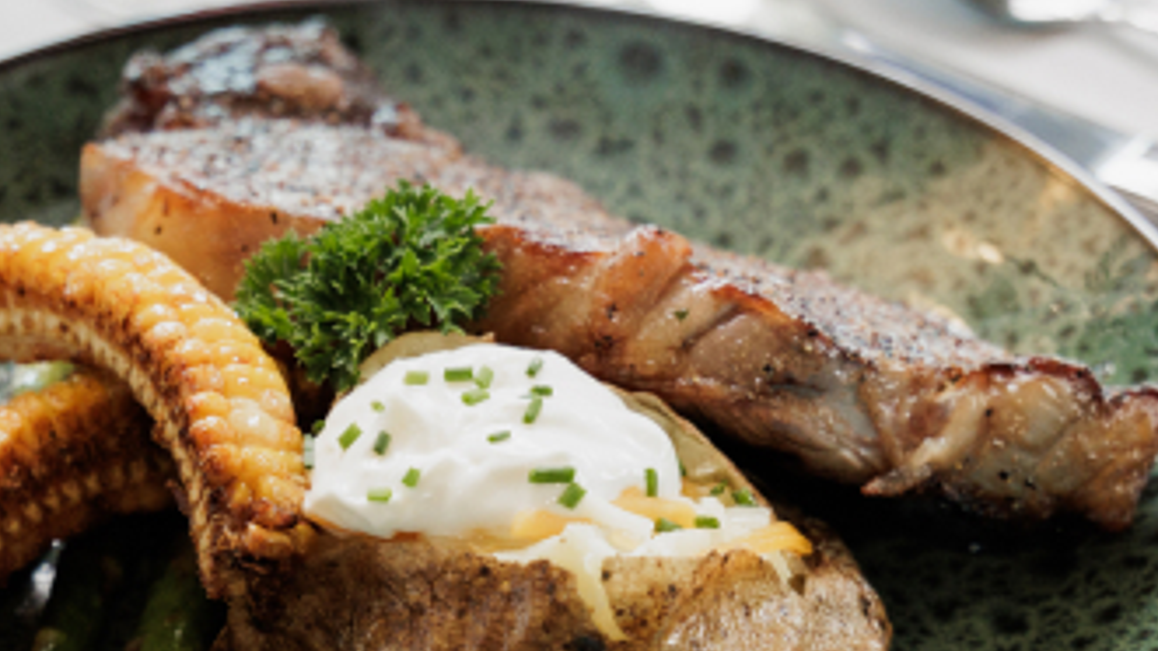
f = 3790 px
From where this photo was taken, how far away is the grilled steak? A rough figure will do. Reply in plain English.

Maybe 58 centimetres.

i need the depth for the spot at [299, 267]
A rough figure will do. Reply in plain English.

58 centimetres.

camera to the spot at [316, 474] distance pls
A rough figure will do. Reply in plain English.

It's roughly 55 centimetres from the lens.

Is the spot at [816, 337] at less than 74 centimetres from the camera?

yes

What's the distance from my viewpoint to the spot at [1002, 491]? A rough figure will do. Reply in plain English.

58 centimetres from the camera.

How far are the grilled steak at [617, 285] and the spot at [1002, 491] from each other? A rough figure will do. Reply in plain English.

Best guess: 7 centimetres.

